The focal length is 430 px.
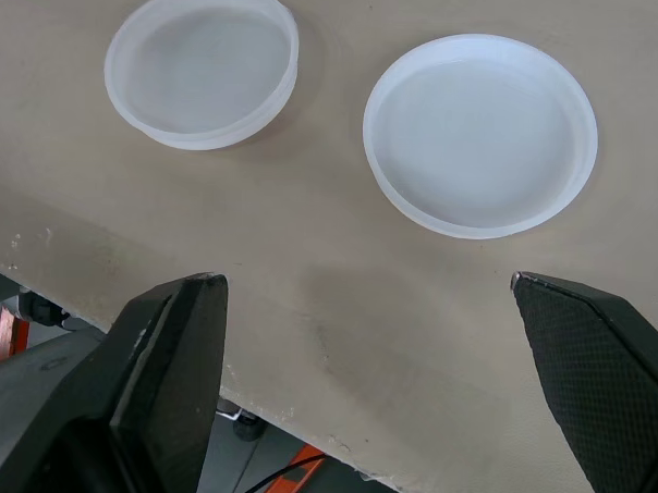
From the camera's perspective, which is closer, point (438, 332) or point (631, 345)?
point (631, 345)

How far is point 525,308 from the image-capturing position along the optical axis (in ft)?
0.327

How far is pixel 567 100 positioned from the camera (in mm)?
153

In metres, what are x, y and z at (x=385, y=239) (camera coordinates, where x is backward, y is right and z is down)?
(-0.147, 0.019, -0.002)

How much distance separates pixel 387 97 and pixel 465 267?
0.227ft

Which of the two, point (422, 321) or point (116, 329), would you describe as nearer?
point (116, 329)

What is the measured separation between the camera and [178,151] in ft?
0.541

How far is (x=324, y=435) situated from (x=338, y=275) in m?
0.050

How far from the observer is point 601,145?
0.491 feet

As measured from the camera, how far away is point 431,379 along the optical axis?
134 millimetres

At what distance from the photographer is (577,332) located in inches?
2.92

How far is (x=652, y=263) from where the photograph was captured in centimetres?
13.5

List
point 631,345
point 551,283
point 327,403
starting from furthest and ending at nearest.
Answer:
point 327,403 → point 551,283 → point 631,345

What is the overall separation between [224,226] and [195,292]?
7.7 cm

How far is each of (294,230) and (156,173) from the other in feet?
0.195

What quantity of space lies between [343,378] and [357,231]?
4.9 centimetres

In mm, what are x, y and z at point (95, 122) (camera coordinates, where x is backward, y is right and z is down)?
(-173, -95, -50)

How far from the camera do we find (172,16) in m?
0.187

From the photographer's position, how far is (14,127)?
176mm

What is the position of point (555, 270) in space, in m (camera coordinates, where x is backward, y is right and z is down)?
(-0.138, 0.073, 0.008)

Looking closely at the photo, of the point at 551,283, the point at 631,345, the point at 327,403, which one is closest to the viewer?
the point at 631,345

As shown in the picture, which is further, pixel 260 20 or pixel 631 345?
pixel 260 20

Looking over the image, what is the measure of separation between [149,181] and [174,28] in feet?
0.240
